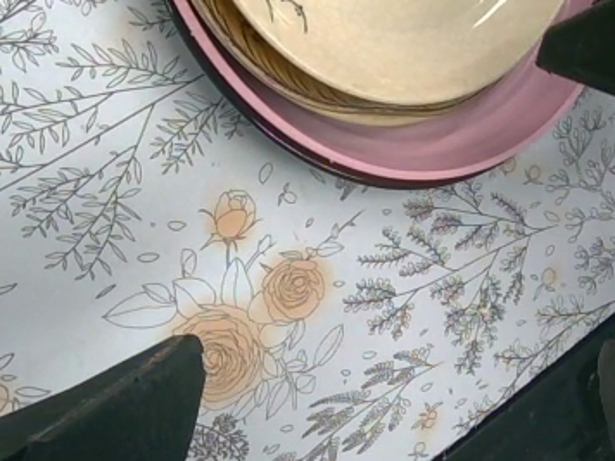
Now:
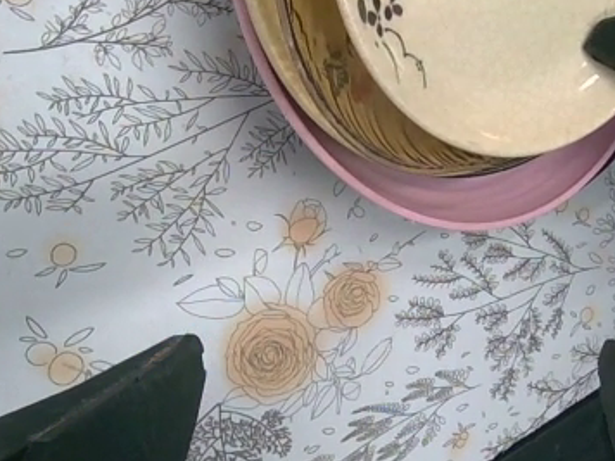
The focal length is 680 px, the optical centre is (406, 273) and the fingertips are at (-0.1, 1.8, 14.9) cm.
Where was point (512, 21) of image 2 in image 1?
out of view
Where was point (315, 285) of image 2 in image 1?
[252, 280]
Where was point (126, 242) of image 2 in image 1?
[37, 259]
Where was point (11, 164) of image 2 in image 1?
out of view
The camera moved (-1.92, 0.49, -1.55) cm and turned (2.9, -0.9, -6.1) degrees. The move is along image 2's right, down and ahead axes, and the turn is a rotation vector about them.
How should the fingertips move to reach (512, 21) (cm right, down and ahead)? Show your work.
Same point in image 1: out of view, so can't triangulate
Depth ~ 23.6 cm
Right of the camera = (x - centre x) * depth / focal length = (512 - 406) * 23.6 / 680 = 3.7 cm
Down from the camera = (y - centre y) * depth / focal length = (21 - 273) * 23.6 / 680 = -8.7 cm
From the fingertips = (right, down, depth) - fingertips = (3.7, -8.7, 23.6) - (-0.1, 1.8, 14.9) = (3.8, -10.5, 8.7) cm
Between the fingers? no
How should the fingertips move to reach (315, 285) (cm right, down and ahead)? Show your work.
Same point in image 1: (252, 280)
Lens distortion: small
Without the rotation = (252, 280) rotated by (-2.9, 0.9, 6.1) degrees = (261, 299)
Disparity in x = 261 - 315 = -54 px
Pixels from centre = 261 - 406 = -145 px
Depth = (focal length * move right - pixels from centre * move ahead) / disparity = (680 * (-1.92) - (-145) * (-1.55)) / (-54) = (-1305.6 - 224.75) / (-54) = -1530.35 / (-54) = 28.3 cm
Right of the camera = (x - centre x) * depth / focal length = (315 - 406) * 28.3 / 680 = -3.8 cm
Down from the camera = (y - centre y) * depth / focal length = (285 - 273) * 28.3 / 680 = 0.5 cm
From the fingertips = (right, down, depth) - fingertips = (-3.8, 0.5, 28.3) - (-0.1, 1.8, 14.9) = (-3.7, -1.3, 13.4) cm
Between the fingers? no
